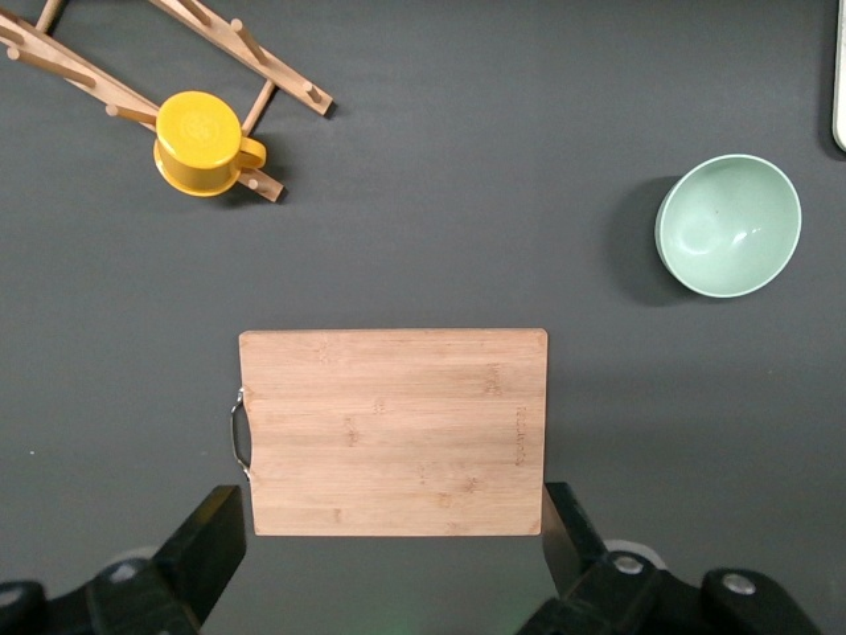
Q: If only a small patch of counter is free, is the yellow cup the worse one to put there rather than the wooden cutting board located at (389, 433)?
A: no
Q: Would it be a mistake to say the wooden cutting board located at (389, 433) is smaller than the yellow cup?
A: yes
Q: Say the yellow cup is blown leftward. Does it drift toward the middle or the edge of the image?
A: the edge
